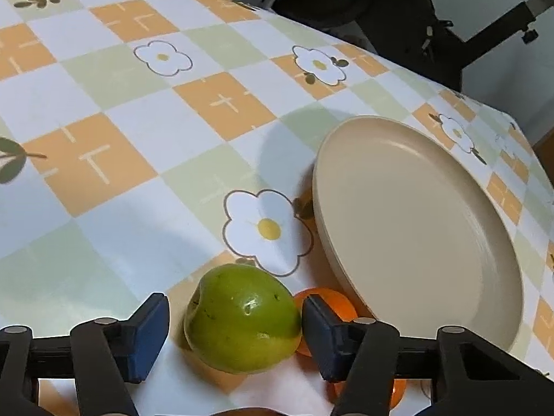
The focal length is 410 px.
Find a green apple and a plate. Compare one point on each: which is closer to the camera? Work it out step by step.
Green apple: pixel (241, 317), depth ~ 14.8 cm
Plate: pixel (417, 245), depth ~ 26.6 cm
Comparison: 14.8 < 26.6
Closer to the camera: green apple
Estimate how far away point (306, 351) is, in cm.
18.7
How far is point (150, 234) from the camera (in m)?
0.201
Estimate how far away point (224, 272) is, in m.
0.161
